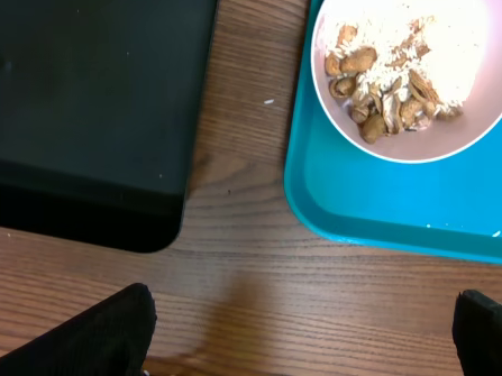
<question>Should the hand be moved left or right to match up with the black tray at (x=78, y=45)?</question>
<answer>From what I can see, left.</answer>
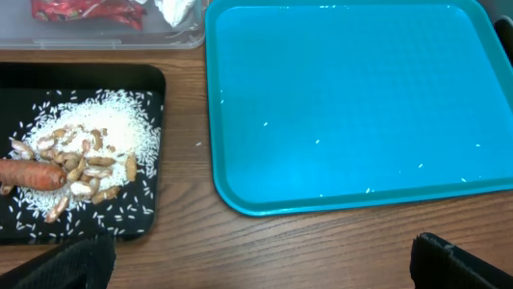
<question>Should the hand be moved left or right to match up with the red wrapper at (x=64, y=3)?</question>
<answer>From what I can see, left.</answer>
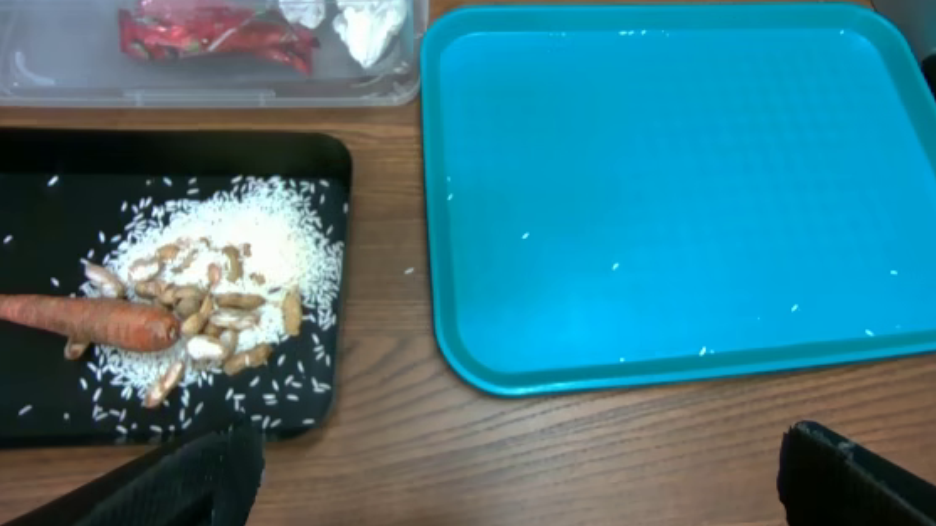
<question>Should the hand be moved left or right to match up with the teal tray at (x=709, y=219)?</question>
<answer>From what I can see, right.</answer>
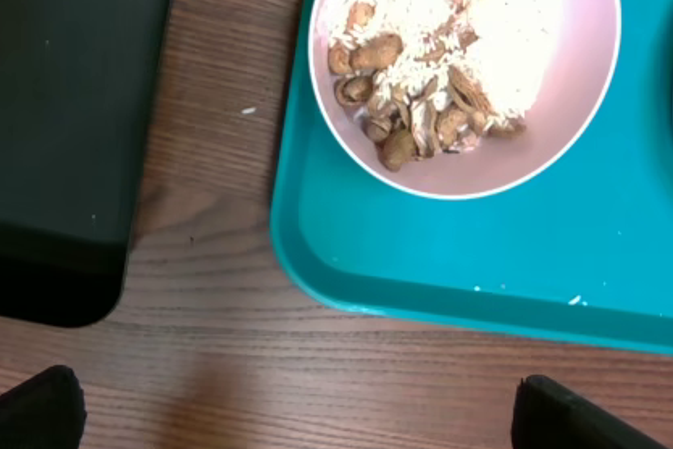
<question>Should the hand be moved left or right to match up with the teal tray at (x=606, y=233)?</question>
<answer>From what I can see, right.</answer>
